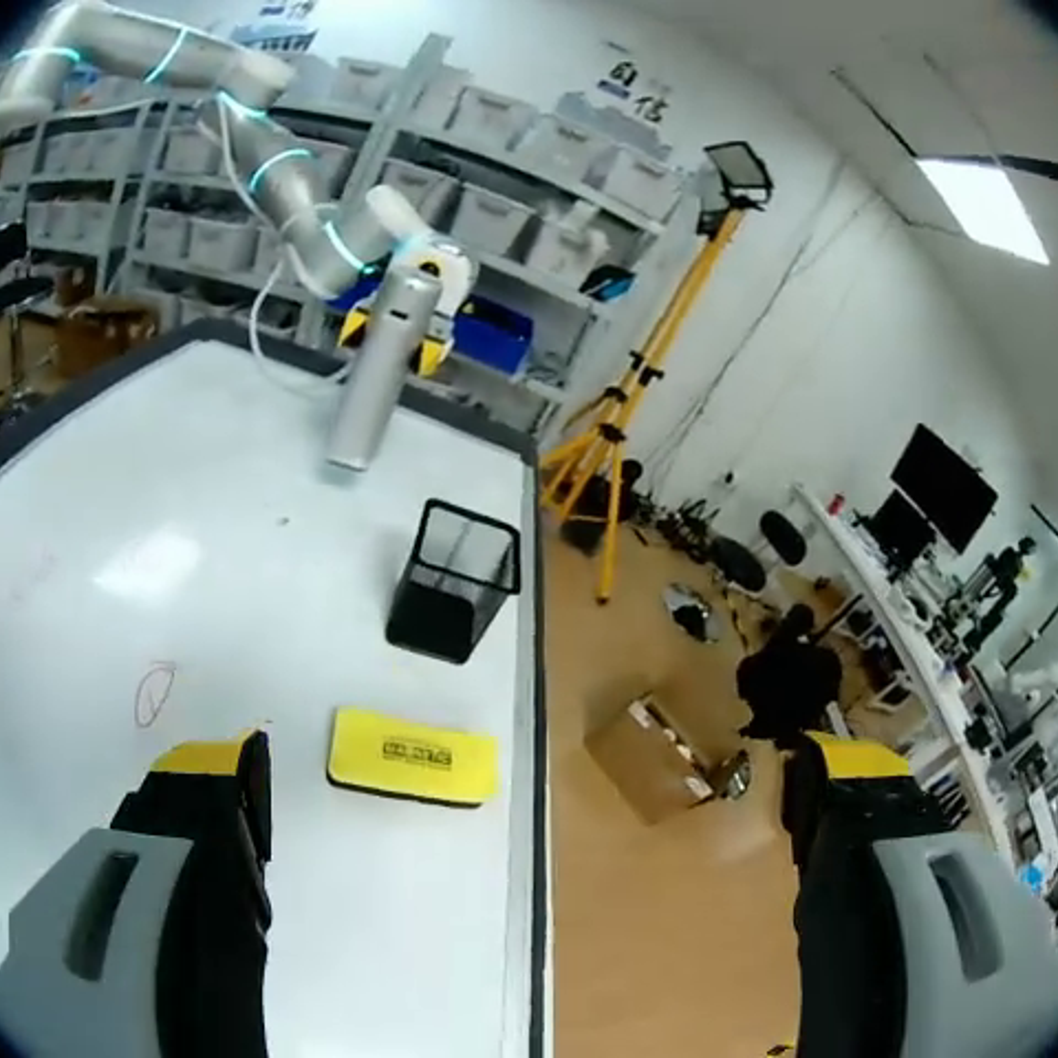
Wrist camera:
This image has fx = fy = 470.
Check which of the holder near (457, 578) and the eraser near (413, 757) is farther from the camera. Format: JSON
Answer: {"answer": "holder"}
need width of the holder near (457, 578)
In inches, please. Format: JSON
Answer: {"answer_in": 2.7}
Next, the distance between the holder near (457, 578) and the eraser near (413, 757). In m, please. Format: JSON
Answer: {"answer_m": 0.121}
